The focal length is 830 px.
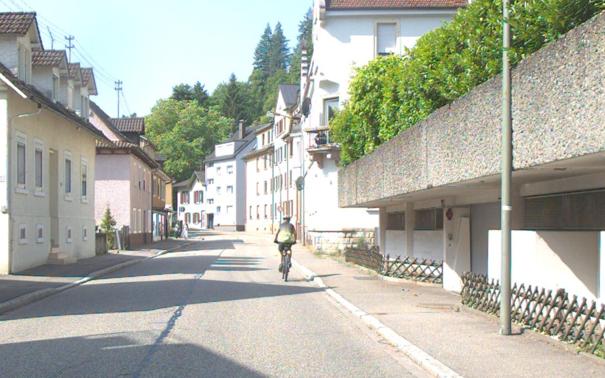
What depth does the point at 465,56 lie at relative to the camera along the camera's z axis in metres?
13.5

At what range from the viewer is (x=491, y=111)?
12.3 m

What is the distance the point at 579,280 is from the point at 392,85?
30.0ft

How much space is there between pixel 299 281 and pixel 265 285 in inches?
72.1

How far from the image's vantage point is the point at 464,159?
13.8 metres

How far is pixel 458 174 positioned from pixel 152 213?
47963 millimetres

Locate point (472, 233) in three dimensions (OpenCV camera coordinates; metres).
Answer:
(4.25, 1.07, 21.18)

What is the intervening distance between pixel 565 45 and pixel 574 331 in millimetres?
3138

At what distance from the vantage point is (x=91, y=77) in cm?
3551

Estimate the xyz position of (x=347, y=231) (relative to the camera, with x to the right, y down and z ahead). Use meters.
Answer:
(2.11, 1.87, 38.93)

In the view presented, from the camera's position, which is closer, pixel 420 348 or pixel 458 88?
pixel 420 348

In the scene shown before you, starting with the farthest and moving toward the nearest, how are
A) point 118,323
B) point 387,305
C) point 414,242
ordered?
point 414,242 → point 387,305 → point 118,323

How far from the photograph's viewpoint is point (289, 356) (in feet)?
31.8

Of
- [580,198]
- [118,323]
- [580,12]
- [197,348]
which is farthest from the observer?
[580,198]

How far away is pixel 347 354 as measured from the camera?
33.0 feet

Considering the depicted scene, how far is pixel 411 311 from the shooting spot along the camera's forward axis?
14.3 m

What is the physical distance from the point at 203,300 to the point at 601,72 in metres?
9.88

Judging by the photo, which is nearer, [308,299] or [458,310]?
[458,310]

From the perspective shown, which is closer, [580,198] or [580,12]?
[580,12]

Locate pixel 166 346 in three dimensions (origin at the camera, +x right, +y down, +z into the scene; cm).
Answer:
(-167, 185, 1016)

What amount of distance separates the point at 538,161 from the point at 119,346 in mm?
5645

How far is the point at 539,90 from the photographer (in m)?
10.4

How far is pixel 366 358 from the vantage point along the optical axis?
9734mm
